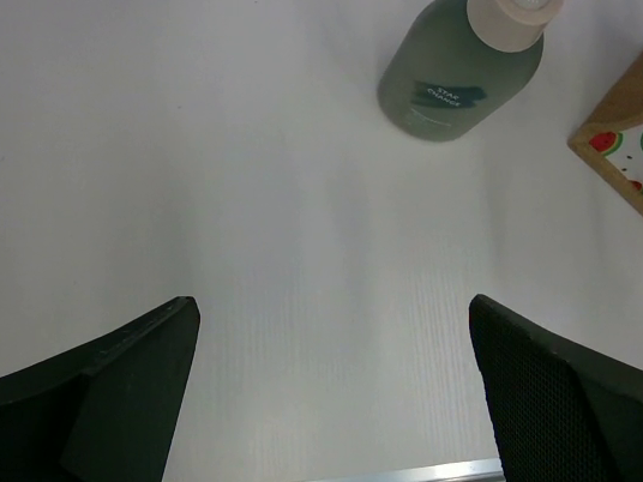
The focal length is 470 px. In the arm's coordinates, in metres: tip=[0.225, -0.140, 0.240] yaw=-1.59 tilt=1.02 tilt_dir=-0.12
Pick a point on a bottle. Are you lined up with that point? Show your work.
Bottle: pixel (468, 54)
Spot straight below the gripper: (285, 310)
Offset right in the image ≈ 0.097 m
Offset up in the image ≈ 0.150 m
Image right, in the arm's axes = (cos(yaw), sin(yaw)) = (cos(-1.59), sin(-1.59)) = (-0.019, -1.000)
Image up, in the arm's axes = (-sin(yaw), cos(yaw)) = (1.000, -0.019)
Move = offset right × image right + offset up × image up = 0.097 × (-0.019, -1.000) + 0.150 × (1.000, -0.019) = (0.148, -0.100) m
Target = tip + move = (0.225, -0.140) + (0.148, -0.100) = (0.373, -0.240) m
Distance to move = √(0.148² + (-0.100)²) = 0.179 m
Lined up (within 0.02 m)? 0.179 ≥ 0.02, so no
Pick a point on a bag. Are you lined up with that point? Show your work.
Bag: pixel (641, 138)
Spot straight below the gripper: (285, 310)
Offset right in the image ≈ 0.282 m
Offset up in the image ≈ 0.138 m
Image right, in the arm's axes = (cos(yaw), sin(yaw)) = (cos(-1.59), sin(-1.59)) = (-0.019, -1.000)
Image up, in the arm's axes = (-sin(yaw), cos(yaw)) = (1.000, -0.019)
Move = offset right × image right + offset up × image up = 0.282 × (-0.019, -1.000) + 0.138 × (1.000, -0.019) = (0.133, -0.285) m
Target = tip + move = (0.225, -0.140) + (0.133, -0.285) = (0.358, -0.425) m
Distance to move = √(0.133² + (-0.285)²) = 0.315 m
Lined up (within 0.02 m)? 0.315 ≥ 0.02, so no
